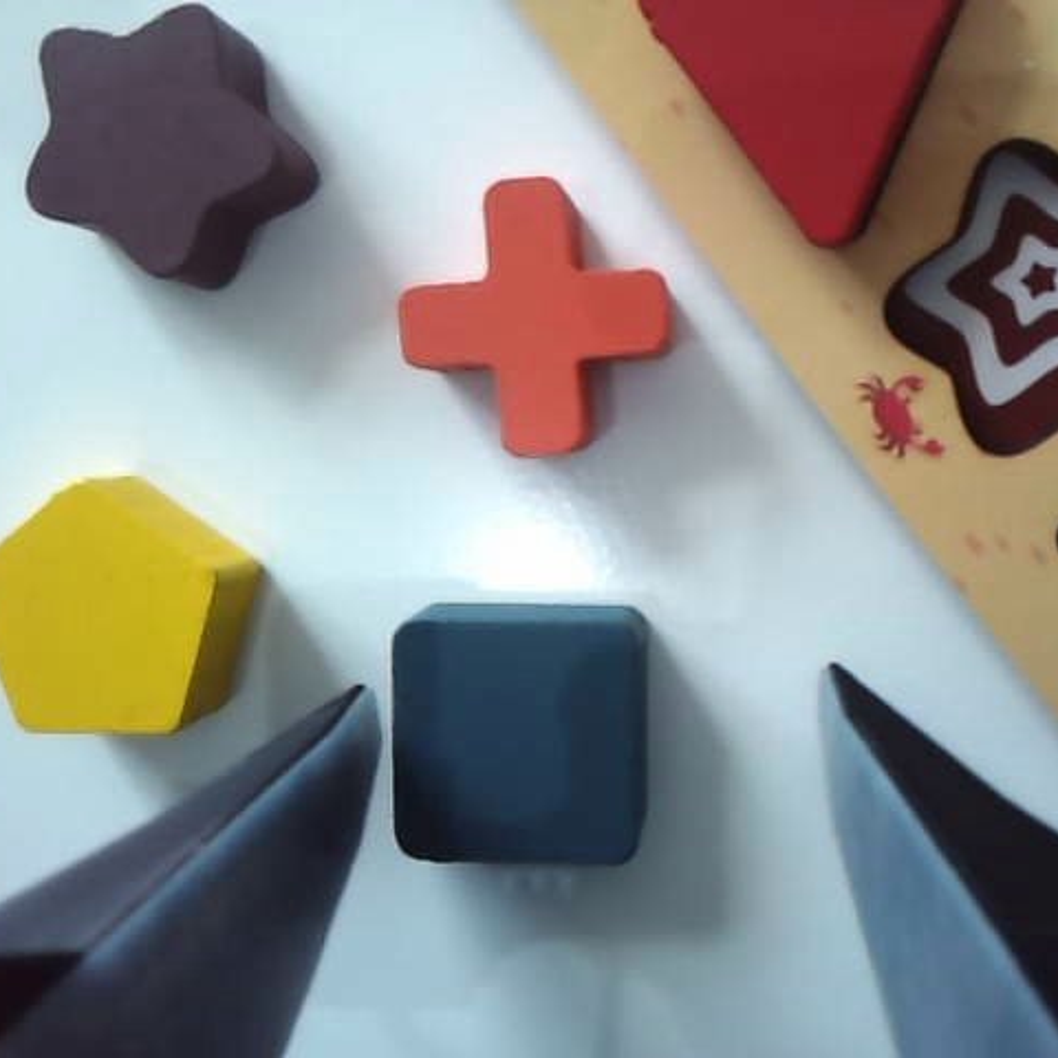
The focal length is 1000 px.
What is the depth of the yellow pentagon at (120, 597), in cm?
14.0
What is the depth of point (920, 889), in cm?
8.4
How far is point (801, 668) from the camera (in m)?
0.149
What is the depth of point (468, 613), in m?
0.144
